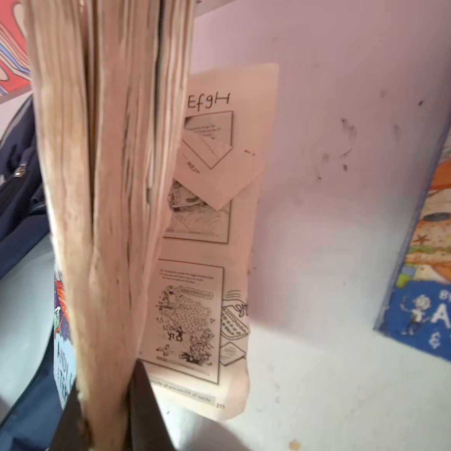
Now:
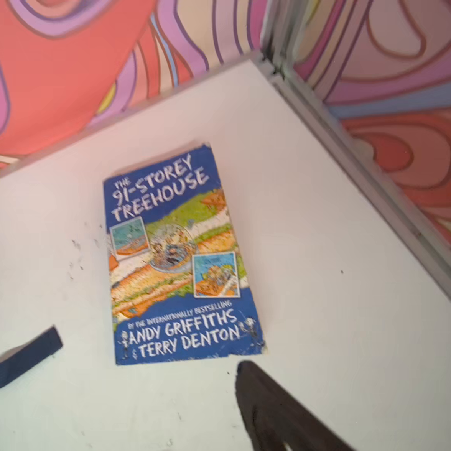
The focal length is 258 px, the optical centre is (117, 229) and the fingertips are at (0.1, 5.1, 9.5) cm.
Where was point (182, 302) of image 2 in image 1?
out of view
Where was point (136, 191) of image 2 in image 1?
out of view
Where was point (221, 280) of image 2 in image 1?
out of view
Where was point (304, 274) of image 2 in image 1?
out of view
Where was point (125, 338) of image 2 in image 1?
[423, 307]
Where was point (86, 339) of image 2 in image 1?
[321, 276]
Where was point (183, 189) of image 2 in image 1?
out of view
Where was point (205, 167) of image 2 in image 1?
out of view
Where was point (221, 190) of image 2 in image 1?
out of view
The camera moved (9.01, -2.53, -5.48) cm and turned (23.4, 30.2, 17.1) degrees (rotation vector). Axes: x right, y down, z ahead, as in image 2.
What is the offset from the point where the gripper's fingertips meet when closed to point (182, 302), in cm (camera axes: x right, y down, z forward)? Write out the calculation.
In image 1: out of view, so can't triangulate
Estimated depth ~ 25.2 cm
Right of the camera ~ 6.3 cm
Down from the camera ~ 6.6 cm
Offset = (right, down, depth) - fingertips = (6.3, 6.6, 25.2) - (0.1, 5.1, 9.5) = (6.2, 1.5, 15.7) cm
Would closing now pinch that exact spot? no
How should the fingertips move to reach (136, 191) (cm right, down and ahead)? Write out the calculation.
In image 1: out of view, so can't triangulate
Estimated depth ~ 32.0 cm
Right of the camera ~ 2.3 cm
Down from the camera ~ -4.4 cm
Offset = (right, down, depth) - fingertips = (2.3, -4.4, 32.0) - (0.1, 5.1, 9.5) = (2.2, -9.5, 22.5) cm
Would closing now pinch that exact spot? no
